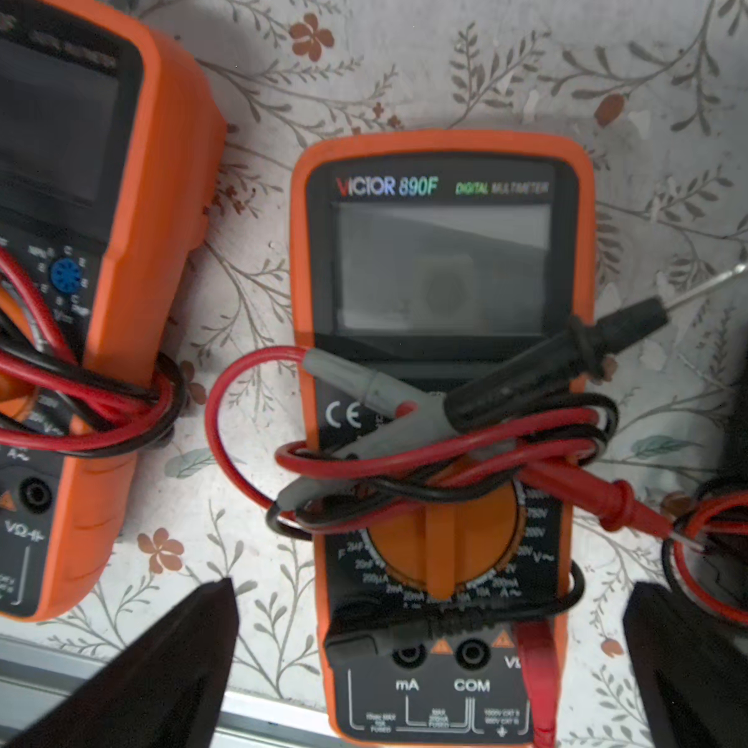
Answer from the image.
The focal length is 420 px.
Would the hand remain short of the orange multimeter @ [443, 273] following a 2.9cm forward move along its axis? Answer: yes
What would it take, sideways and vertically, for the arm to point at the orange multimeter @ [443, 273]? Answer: right by 0.2cm; up by 5.5cm
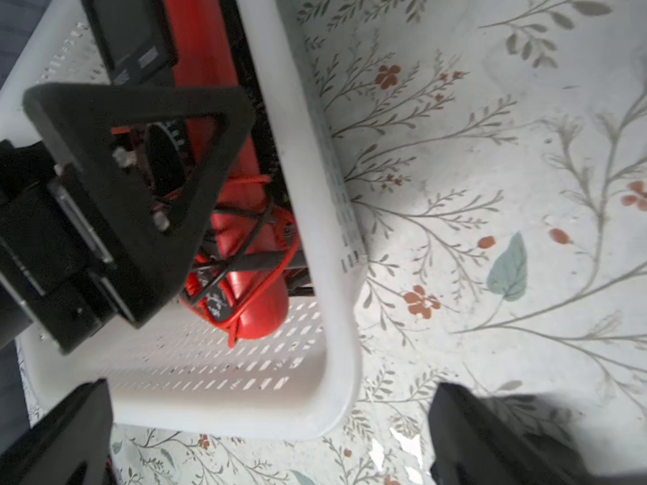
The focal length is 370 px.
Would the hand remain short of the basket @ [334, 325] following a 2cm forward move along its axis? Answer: yes
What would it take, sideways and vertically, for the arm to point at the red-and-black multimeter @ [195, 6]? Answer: left by 3.4cm; up by 8.2cm
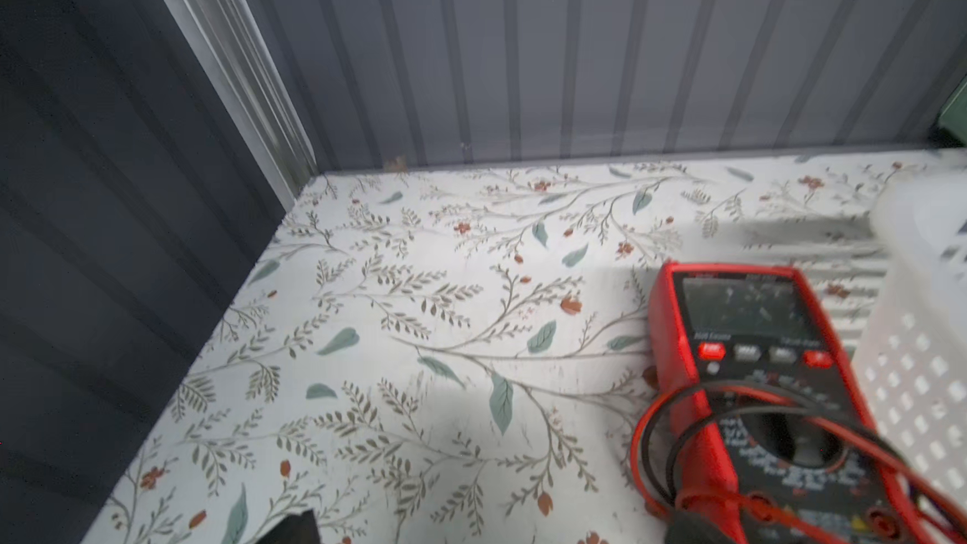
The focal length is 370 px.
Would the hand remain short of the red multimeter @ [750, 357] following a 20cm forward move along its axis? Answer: no
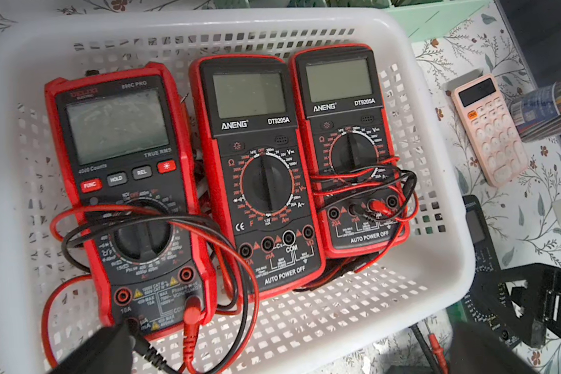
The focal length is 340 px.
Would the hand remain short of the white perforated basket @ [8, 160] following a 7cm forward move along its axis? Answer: yes
